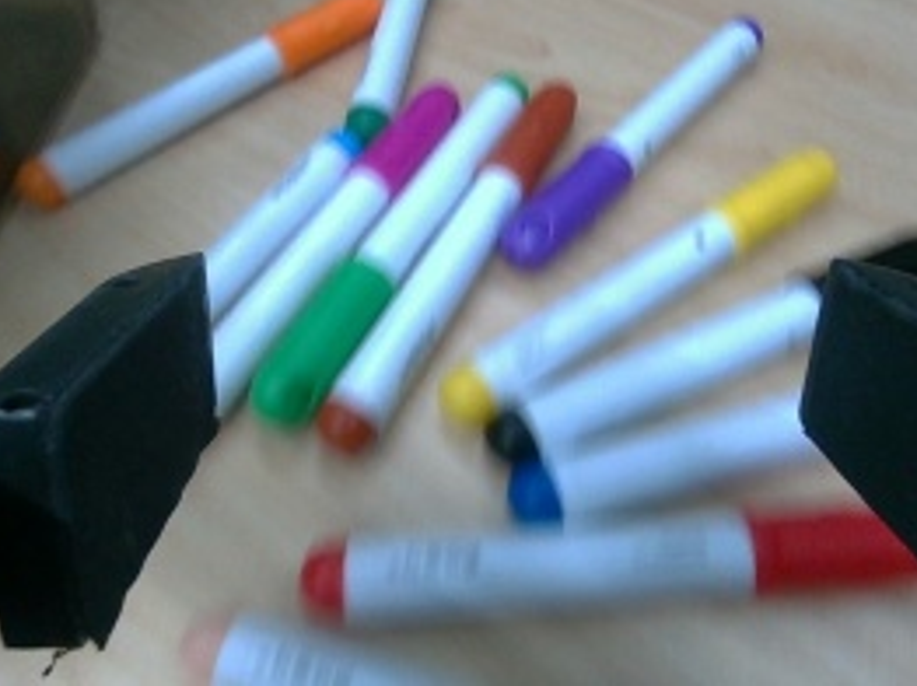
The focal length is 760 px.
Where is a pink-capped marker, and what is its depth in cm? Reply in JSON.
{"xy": [386, 169], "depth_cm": 21.7}
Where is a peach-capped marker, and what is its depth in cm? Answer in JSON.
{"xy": [306, 36], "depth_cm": 25.8}
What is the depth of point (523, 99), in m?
0.239
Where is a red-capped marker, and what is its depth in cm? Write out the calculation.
Location: (390, 579)
Edge pixels: (608, 529), (613, 603)
Span in pixels = √((613 - 608)² + (603 - 529)²) = 74 px
Real span ≈ 1.4 cm
Distance from the camera = focal length · real span / span in pixels = 760 · 1.4 / 74 = 14.4 cm
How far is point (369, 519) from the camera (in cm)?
17.1
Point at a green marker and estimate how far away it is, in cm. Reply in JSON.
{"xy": [316, 344], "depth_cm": 18.1}
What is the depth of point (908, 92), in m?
0.258
